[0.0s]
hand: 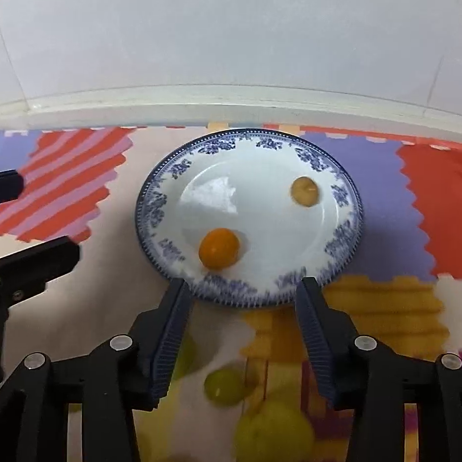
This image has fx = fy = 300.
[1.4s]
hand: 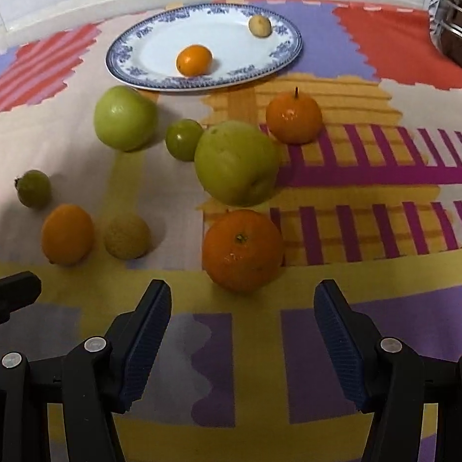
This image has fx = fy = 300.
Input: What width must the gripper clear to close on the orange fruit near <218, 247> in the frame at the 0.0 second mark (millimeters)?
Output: ~36 millimetres
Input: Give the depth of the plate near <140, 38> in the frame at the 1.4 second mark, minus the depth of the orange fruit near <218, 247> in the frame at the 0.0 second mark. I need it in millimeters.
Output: 78 millimetres
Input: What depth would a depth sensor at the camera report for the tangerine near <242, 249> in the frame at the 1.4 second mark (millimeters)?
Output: ~140 millimetres
